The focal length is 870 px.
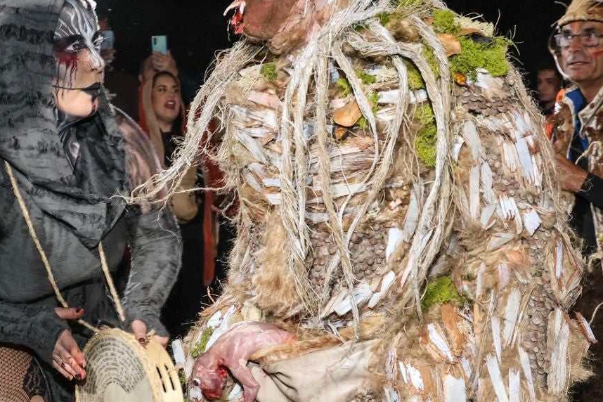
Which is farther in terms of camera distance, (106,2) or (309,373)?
(106,2)

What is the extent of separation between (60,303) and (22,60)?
0.73 meters

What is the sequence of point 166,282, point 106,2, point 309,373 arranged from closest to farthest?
point 309,373 → point 166,282 → point 106,2

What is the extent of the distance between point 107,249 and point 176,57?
195 inches

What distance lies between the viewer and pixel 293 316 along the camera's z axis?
84.2 inches

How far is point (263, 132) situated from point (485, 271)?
0.64 m

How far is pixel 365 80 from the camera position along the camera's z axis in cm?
205

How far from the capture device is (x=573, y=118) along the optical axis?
3707 mm

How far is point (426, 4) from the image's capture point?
2.19m

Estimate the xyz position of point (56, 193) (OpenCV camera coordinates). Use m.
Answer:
(-0.71, -0.02, 2.53)

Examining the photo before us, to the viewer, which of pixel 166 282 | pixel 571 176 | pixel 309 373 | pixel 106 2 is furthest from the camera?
pixel 106 2

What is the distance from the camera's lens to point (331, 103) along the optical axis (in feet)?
6.73

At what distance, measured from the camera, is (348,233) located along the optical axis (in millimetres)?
2024

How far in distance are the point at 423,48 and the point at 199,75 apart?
5648 mm

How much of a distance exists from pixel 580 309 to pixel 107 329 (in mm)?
1961

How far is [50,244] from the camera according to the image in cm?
253

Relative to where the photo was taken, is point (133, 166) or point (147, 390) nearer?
point (147, 390)

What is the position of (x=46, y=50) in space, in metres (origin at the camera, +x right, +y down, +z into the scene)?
(-0.73, -0.43, 2.51)

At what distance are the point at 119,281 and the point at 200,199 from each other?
6.63ft

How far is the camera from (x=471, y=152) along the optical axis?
209 centimetres

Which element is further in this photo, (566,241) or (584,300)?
(584,300)

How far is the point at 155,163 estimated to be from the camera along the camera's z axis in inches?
122

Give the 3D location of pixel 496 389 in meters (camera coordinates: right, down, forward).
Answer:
(0.47, 0.45, 2.07)
